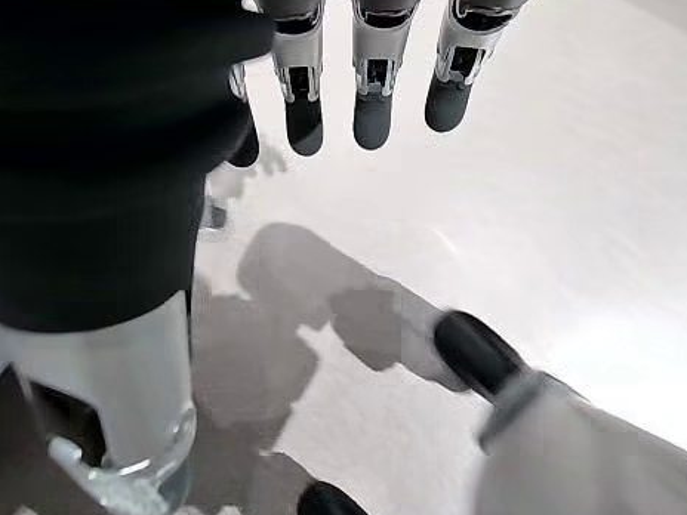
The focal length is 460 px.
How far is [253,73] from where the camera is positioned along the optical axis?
0.719 metres

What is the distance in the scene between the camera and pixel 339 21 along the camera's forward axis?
0.706 meters

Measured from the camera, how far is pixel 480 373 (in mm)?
564

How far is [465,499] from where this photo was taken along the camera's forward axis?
0.606 meters

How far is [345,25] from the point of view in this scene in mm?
704

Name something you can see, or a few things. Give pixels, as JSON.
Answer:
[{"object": "floor", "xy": [650, 182]}]
